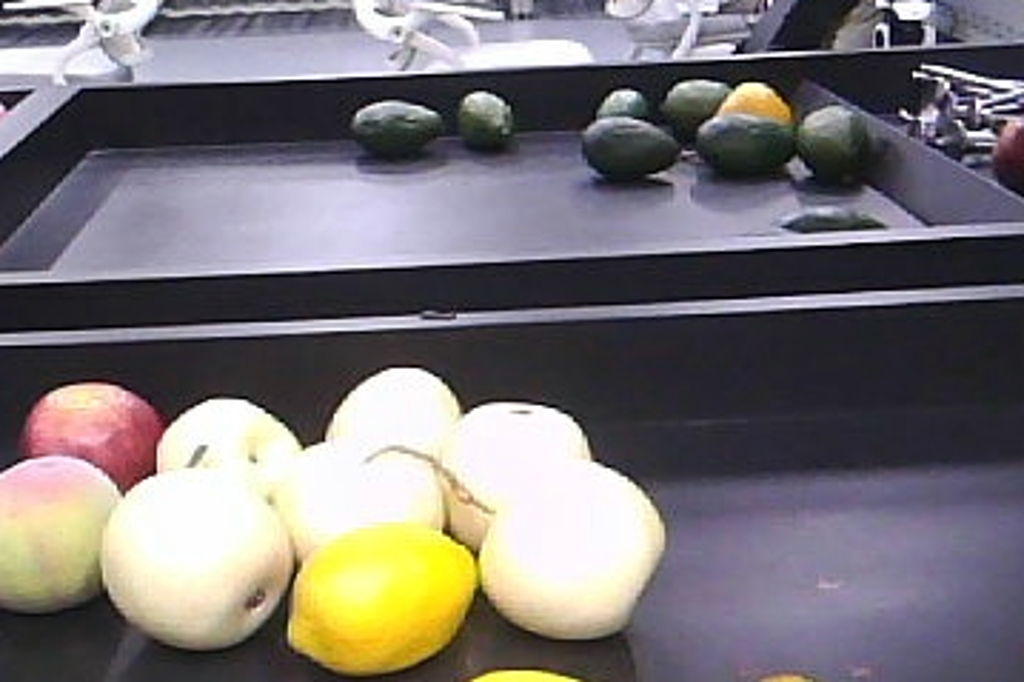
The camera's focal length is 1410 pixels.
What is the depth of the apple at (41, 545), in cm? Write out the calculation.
Actual size ≈ 7.7 cm
Endpoints: (41, 457), (41, 612)
Apparent size = 612 - 457 = 155 px
Distance from the camera = focal length * actual size / apparent size = 1410 * 7.7 / 155 = 70.0 cm
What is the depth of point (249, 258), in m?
1.220
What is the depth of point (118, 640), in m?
0.672
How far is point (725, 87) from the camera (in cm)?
153.8
